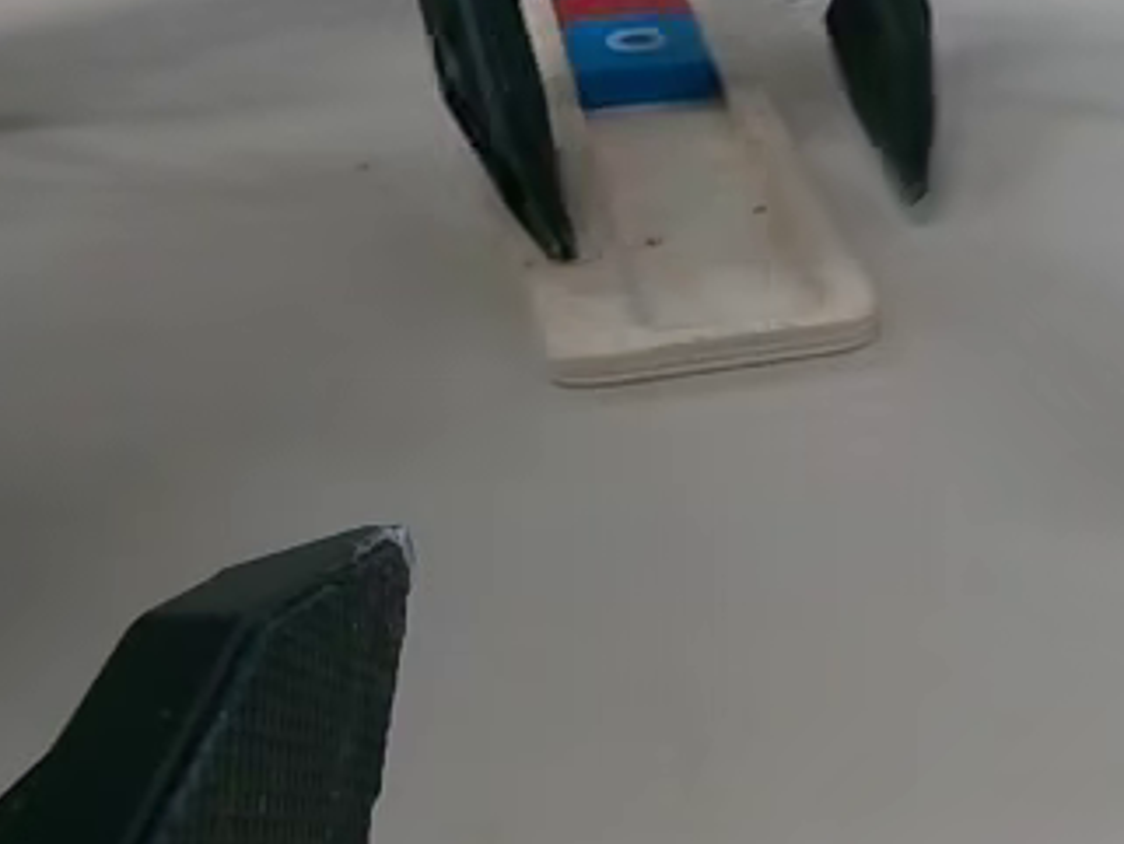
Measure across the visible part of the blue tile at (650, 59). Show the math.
Real span ≈ 3.2 cm
Edge pixels: (571, 66), (707, 54)
Apparent span = √((707 - 571)² + (66 - 54)²) = 137 px
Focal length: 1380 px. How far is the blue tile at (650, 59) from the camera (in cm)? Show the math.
Depth = focal length × real span / apparent span = 1380 × 3.2 / 137 = 32.2 cm
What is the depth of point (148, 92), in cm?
32.5
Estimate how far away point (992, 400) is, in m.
0.232
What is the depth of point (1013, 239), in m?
0.270
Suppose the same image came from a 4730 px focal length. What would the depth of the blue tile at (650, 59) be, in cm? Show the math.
Depth = focal length × real span / apparent span = 4730 × 3.2 / 137 = 110.5 cm
